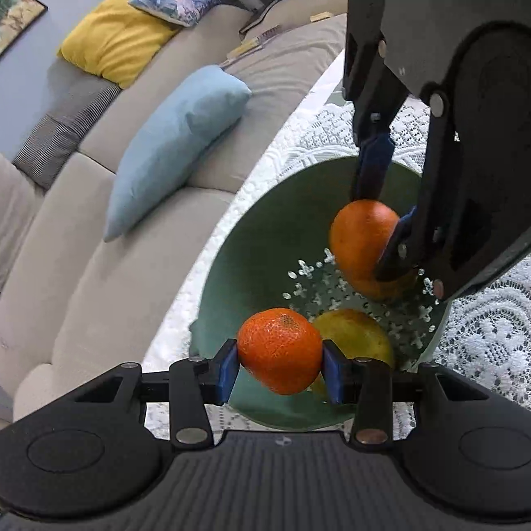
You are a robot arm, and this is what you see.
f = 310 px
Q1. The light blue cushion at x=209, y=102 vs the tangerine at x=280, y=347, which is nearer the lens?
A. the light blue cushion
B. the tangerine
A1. B

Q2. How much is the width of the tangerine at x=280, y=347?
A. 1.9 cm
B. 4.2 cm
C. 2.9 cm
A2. B

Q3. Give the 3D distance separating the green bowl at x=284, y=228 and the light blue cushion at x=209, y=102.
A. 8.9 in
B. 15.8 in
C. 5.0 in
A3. B

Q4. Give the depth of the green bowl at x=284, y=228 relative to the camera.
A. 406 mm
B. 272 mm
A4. B

